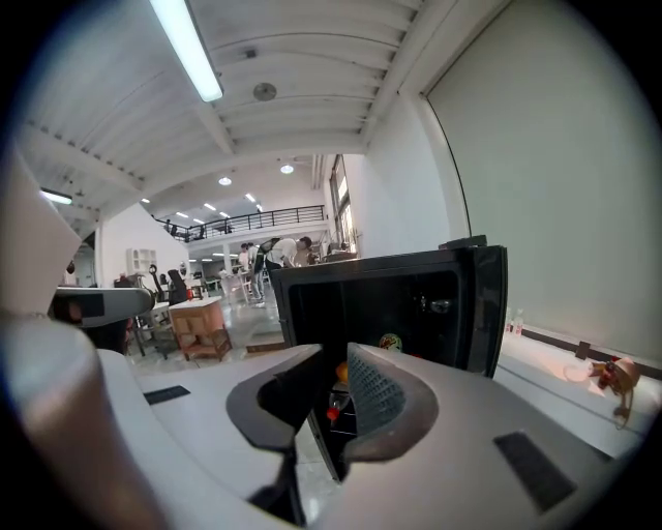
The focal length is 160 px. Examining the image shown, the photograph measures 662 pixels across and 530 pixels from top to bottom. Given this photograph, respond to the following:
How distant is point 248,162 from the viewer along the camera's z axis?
1.882 meters

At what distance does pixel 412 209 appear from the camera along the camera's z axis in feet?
4.779

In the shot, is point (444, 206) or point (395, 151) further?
point (395, 151)

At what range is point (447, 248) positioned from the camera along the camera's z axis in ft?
0.731

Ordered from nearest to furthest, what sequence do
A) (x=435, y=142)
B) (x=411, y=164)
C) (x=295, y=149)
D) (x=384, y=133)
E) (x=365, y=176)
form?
(x=435, y=142) → (x=411, y=164) → (x=384, y=133) → (x=295, y=149) → (x=365, y=176)

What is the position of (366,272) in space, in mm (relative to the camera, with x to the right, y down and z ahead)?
(55, 8, 264)

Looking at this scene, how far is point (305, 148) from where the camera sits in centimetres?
192.1

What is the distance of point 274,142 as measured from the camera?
1.814 m

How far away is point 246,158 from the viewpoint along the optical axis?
180.7cm

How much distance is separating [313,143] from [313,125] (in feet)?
0.838

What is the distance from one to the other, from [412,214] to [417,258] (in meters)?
1.508

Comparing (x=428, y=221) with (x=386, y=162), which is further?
(x=386, y=162)

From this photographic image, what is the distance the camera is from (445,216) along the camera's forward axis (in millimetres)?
1057

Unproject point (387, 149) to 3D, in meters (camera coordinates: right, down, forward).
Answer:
(0.652, -1.460, 1.606)

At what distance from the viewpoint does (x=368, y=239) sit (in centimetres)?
279.1

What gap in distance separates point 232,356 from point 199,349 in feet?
1.652

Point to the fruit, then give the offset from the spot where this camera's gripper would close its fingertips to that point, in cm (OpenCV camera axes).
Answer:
(341, 372), offset (3.0, 27.0, 32.9)

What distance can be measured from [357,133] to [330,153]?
21.95 inches
